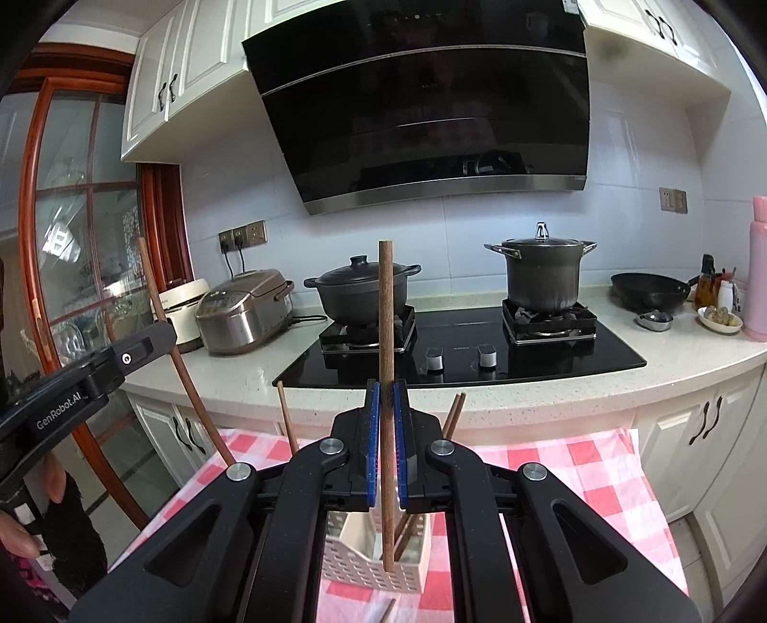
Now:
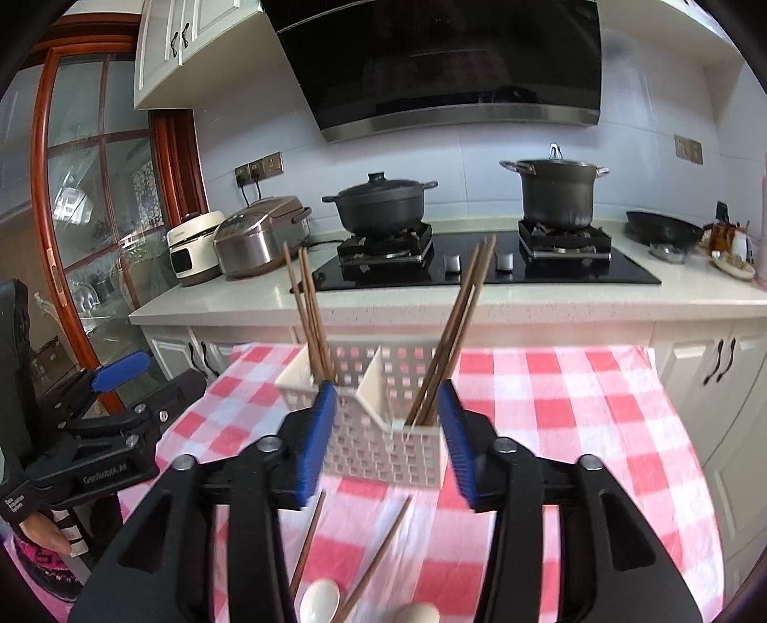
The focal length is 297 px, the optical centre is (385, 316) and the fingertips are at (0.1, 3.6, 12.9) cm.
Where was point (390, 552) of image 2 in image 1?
out of view
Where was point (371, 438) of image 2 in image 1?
[356, 564]
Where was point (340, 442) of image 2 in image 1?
[327, 561]
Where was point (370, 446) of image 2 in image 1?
[355, 567]
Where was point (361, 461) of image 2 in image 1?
[348, 573]
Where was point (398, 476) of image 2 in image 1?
[382, 584]
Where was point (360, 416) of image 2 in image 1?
[345, 551]
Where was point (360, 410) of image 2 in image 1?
[344, 548]
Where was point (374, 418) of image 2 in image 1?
[358, 554]
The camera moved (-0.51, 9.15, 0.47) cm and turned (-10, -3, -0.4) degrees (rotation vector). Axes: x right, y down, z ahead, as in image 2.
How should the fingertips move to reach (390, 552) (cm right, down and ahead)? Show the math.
Match in image 1: out of view, so can't triangulate
Depth ≈ 21.5 cm
Right of the camera ≈ 0.5 cm
Down from the camera ≈ 22.3 cm
Offset = (right, down, depth) - fingertips = (0.5, 22.3, 21.5) - (0.1, 3.6, 12.9) = (0.4, 18.7, 8.6) cm
Between the fingers? no
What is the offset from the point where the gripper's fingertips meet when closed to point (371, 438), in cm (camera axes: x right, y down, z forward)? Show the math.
Match in image 1: (356, 564)
Lens distortion: too large to triangulate
Depth ≈ 24.9 cm
Right of the camera ≈ -1.2 cm
Down from the camera ≈ 10.9 cm
Offset = (right, down, depth) - fingertips = (-1.2, 10.9, 24.9) - (0.1, 3.6, 12.9) = (-1.3, 7.3, 12.0) cm
Between the fingers? no
